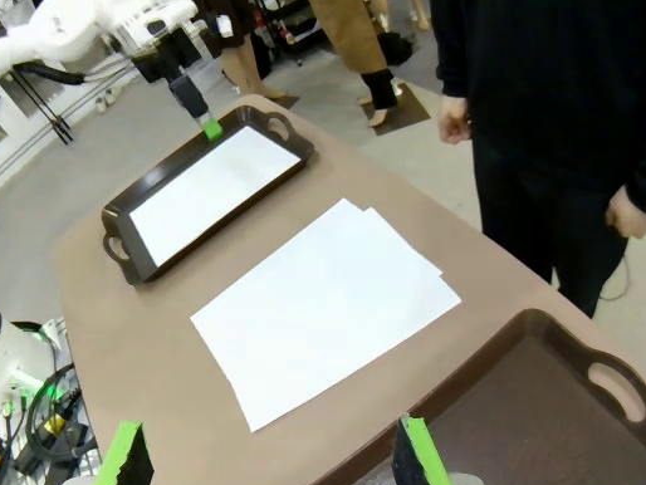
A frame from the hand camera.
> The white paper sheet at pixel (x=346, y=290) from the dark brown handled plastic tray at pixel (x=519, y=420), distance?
Roughly 10.8 in in a straight line.
